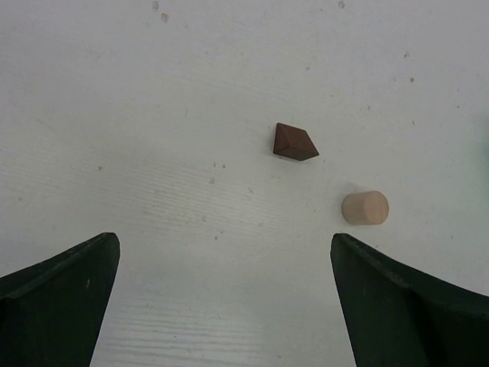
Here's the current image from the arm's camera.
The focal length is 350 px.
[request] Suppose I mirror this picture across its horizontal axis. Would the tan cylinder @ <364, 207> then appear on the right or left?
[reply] right
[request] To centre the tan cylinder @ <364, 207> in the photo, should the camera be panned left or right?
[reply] right
